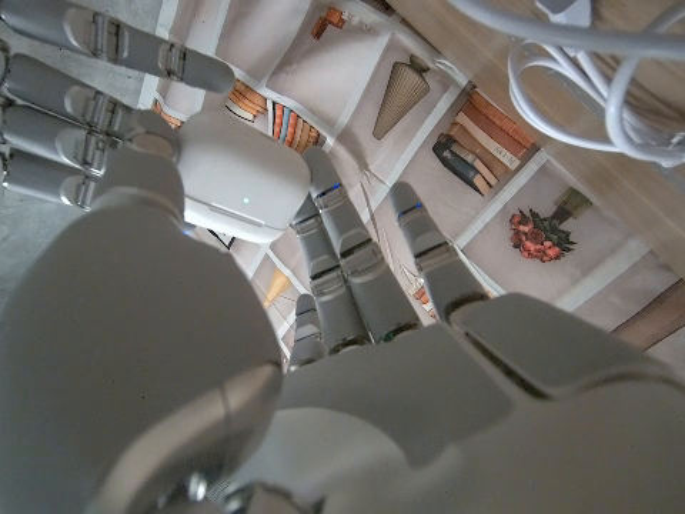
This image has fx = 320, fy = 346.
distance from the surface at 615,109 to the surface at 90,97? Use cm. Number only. 22.7
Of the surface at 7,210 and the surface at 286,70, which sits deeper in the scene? surface at 7,210
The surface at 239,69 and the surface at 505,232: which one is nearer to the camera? surface at 505,232
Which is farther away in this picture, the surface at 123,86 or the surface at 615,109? surface at 123,86
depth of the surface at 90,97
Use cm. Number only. 13.6
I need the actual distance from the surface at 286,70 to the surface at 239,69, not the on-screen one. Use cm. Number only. 13.6
